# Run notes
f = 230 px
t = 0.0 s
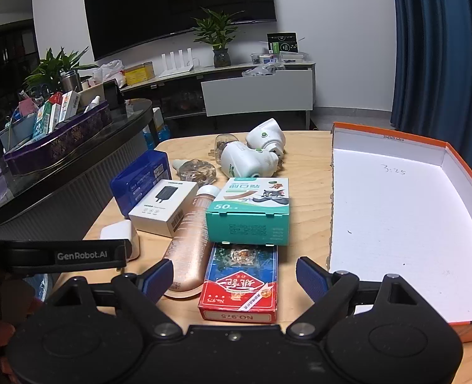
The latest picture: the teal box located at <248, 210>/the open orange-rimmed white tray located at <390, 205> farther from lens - The open orange-rimmed white tray
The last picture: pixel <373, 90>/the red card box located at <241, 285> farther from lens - Pixel <373, 90>
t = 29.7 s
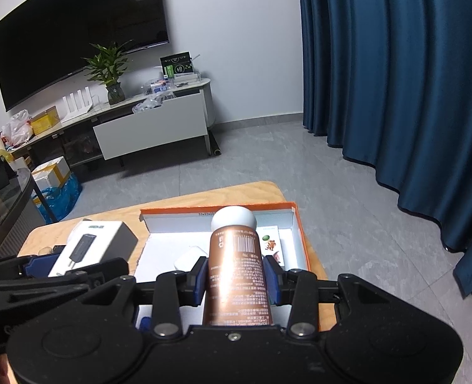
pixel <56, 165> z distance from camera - 1021 mm
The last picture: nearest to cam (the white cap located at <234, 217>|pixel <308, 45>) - The white cap located at <234, 217>
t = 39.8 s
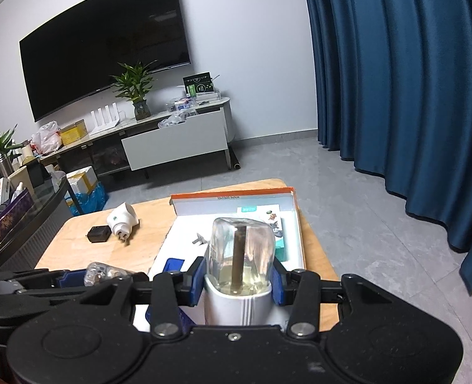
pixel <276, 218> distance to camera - 335 mm
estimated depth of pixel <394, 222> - 832 mm
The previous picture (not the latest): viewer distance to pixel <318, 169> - 1167 mm
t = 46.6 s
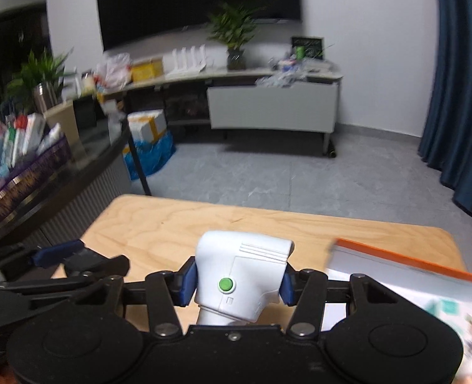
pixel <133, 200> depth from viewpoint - 368 mm
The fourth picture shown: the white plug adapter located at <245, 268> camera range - 108 mm
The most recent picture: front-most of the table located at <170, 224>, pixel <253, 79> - The table located at <170, 224>
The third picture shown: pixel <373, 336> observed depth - 45 mm
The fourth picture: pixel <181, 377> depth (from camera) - 37 mm
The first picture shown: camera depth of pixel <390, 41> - 1138 mm
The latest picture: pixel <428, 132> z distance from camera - 1051 mm
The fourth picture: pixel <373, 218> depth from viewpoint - 806 mm
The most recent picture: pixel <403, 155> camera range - 1181 mm
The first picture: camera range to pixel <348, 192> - 270 mm
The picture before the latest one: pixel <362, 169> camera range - 1220 mm
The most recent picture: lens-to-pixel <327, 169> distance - 1100 mm
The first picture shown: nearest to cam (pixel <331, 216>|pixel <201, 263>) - Pixel <201, 263>
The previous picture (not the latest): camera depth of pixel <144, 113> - 1356 mm
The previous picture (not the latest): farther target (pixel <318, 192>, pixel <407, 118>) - Pixel <318, 192>
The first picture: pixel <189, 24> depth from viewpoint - 1252 mm
